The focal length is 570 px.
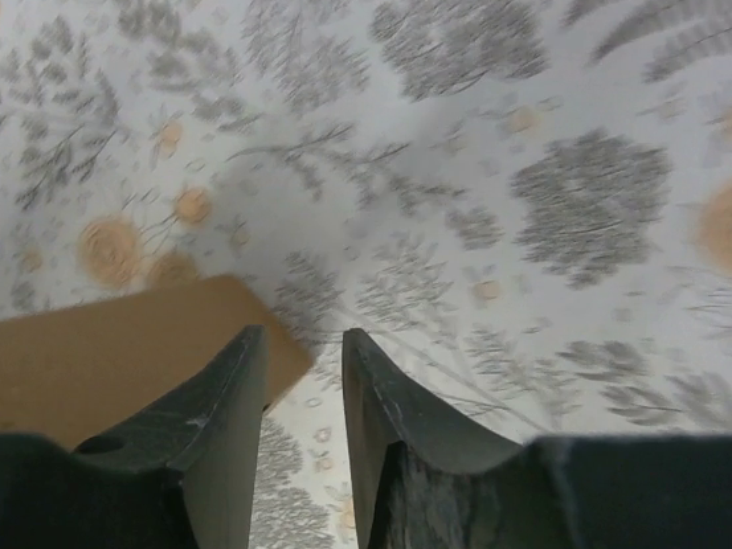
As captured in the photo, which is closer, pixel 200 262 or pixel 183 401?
pixel 183 401

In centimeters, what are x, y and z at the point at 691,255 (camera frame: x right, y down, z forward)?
(12.6, -0.7, 23.6)

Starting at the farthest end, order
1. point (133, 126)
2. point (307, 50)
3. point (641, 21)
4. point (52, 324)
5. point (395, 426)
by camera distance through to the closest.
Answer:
point (133, 126)
point (307, 50)
point (641, 21)
point (52, 324)
point (395, 426)

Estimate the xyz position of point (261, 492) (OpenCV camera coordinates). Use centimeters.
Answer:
(-5.2, 10.8, 28.0)

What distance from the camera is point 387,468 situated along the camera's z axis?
7.1 cm

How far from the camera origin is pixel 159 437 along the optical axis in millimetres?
73

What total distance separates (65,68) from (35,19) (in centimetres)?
3.4

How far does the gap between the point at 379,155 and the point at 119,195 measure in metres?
0.137

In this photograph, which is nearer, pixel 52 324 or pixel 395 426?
pixel 395 426

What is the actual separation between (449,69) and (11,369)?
0.203 metres

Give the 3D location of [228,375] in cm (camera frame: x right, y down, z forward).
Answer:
(-2.5, 1.8, 10.3)

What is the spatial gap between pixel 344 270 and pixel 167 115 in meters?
0.119

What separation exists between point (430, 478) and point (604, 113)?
0.749ft

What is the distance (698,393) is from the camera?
0.783 ft

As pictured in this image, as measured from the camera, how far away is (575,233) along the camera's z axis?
0.799ft

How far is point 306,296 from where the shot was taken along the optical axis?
269mm

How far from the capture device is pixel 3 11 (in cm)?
29.3

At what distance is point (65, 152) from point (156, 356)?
0.565 ft

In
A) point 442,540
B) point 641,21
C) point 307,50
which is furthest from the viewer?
point 307,50

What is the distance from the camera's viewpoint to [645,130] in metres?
0.236

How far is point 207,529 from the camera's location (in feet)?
0.213

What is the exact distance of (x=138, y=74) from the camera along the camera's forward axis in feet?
0.915

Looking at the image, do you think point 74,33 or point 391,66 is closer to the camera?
point 391,66
